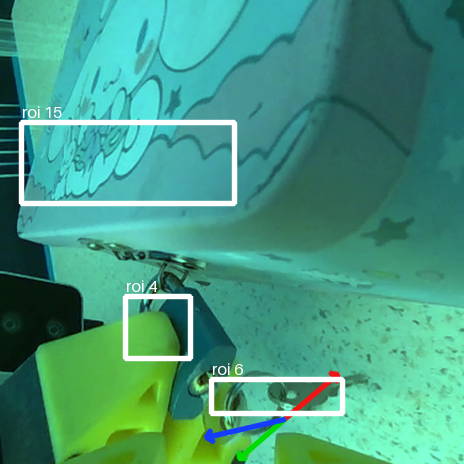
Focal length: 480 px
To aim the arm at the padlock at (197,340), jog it 0.5 cm left and 0.8 cm up.
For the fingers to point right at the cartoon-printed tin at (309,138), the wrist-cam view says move up.
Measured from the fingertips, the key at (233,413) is 3.2 cm away.
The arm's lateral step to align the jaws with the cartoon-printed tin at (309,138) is 0.9 cm right.
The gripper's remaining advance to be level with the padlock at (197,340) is 2.8 cm.
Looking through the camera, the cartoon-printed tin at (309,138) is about 5.2 cm away.
